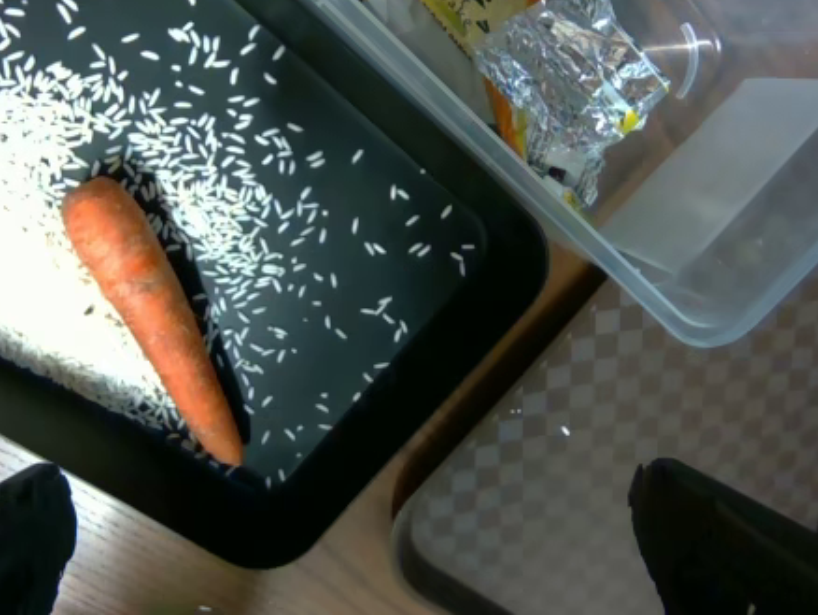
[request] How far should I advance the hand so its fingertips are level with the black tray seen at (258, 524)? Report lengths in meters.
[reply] 0.133 m
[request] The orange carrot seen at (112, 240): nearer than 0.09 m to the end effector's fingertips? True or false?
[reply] False
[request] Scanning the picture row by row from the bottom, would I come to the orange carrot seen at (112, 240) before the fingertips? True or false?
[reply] False
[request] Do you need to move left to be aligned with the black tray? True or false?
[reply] True
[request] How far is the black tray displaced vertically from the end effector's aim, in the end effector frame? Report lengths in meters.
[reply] 0.155 m down
